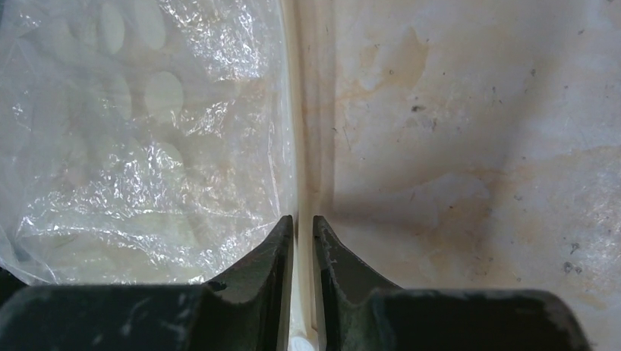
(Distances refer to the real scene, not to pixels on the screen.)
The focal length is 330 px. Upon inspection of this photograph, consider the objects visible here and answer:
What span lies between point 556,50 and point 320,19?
85mm

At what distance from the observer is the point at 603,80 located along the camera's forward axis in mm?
93

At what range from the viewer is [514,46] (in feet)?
0.336

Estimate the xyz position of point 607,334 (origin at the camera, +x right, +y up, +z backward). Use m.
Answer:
(0.096, -0.051, -0.104)

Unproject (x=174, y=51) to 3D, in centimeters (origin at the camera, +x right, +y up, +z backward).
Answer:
(-7.7, 7.0, -18.6)

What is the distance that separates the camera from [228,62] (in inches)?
6.59

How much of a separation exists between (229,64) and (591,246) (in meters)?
0.166

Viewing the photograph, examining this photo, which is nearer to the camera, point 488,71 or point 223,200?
point 488,71

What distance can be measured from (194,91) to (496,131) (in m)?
0.151

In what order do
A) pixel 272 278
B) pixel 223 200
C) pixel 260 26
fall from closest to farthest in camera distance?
pixel 272 278, pixel 260 26, pixel 223 200

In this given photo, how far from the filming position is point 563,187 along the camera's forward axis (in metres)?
0.103

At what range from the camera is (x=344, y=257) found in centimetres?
9.6

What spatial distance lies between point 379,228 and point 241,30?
115 millimetres

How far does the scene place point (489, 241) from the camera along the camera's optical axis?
0.386ft

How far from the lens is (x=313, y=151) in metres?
0.152

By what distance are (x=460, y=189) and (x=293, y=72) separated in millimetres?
86

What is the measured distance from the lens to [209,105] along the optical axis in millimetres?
180

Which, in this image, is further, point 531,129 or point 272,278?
point 531,129

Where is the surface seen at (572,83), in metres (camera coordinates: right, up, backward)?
(0.078, 0.027, -0.097)

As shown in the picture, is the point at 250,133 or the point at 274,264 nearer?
the point at 274,264

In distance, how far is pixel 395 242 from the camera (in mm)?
138

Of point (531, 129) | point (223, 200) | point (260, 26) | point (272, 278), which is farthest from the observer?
point (223, 200)
